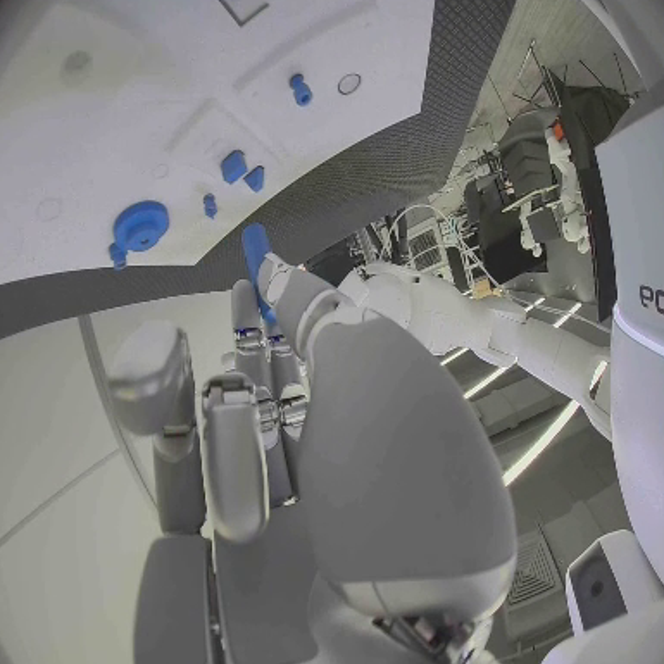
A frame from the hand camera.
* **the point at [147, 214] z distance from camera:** 17.6 cm
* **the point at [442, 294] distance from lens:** 36.8 cm
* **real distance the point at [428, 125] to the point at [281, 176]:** 21.6 cm
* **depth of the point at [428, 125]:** 27.3 cm
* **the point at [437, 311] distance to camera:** 36.3 cm
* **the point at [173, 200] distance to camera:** 19.6 cm
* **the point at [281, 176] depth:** 26.5 cm
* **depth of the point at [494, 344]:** 38.6 cm
